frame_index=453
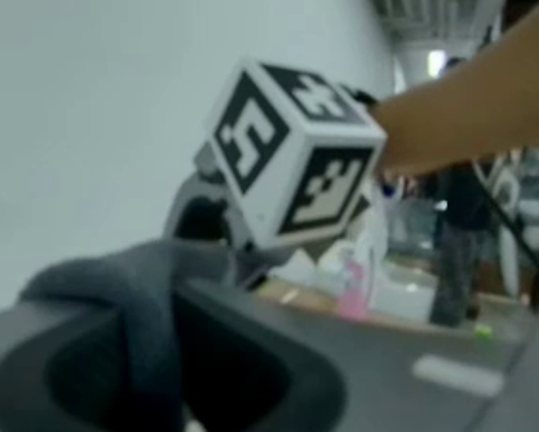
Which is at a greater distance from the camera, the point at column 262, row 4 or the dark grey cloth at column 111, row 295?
Looks like the point at column 262, row 4.
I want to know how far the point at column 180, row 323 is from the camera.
It's 100 mm away.
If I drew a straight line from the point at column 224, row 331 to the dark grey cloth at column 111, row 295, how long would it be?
Close to 35 mm.
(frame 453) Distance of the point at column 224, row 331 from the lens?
That's 85 mm.
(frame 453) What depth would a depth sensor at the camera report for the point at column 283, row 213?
Roughly 139 mm.
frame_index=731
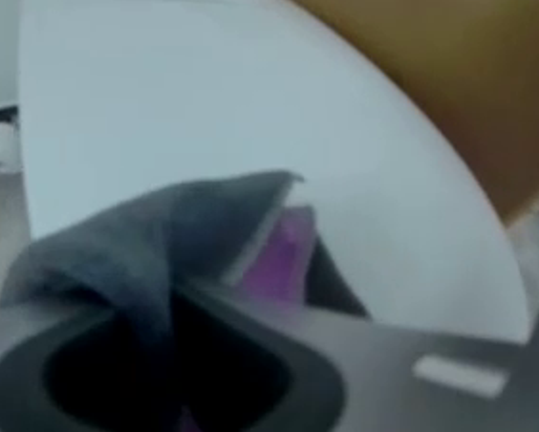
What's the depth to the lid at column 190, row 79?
Somewhere near 203 mm.
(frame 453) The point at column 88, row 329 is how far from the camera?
Looks like 67 mm.
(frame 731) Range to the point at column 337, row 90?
Close to 278 mm.
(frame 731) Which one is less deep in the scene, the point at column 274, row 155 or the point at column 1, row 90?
The point at column 274, row 155 sits closer.
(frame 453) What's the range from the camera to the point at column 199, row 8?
Somewhere near 521 mm.
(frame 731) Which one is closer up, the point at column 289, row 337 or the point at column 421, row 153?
The point at column 289, row 337 is nearer.
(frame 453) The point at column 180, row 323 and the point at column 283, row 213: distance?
About 66 mm.
